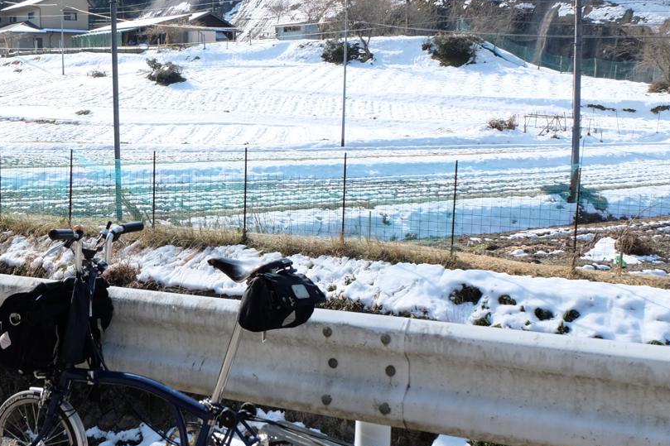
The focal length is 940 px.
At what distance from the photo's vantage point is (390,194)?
21768 mm

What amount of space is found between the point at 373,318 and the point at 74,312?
1.35 m

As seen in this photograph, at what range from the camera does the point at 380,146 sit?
41091 mm

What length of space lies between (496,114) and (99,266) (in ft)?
158

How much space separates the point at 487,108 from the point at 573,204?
3019 cm

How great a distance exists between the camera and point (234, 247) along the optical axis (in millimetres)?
14490

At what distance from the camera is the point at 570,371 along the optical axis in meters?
3.93

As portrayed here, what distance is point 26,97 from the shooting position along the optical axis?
60.4 metres

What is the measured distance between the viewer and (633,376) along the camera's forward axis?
12.6ft

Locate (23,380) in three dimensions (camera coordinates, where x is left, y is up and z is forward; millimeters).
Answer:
(3998, -2030, 11652)

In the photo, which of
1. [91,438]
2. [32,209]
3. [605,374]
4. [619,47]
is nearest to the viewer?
[605,374]

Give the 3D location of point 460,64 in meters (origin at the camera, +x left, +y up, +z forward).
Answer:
(-8.36, 10.84, 66.09)

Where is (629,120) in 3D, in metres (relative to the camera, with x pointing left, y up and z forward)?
(-14.04, 4.97, 48.18)

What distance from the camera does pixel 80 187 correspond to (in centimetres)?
1969

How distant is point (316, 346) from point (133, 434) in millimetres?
6642

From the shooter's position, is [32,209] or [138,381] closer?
[138,381]

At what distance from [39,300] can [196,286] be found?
933cm

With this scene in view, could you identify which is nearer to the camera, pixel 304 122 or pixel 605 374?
pixel 605 374

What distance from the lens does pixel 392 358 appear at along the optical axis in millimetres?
4170

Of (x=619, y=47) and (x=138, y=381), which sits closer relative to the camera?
(x=138, y=381)

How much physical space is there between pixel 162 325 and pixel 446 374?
55.7 inches

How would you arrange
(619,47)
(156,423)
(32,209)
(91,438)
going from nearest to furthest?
1. (156,423)
2. (91,438)
3. (32,209)
4. (619,47)

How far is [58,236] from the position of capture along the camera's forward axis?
14.0 ft
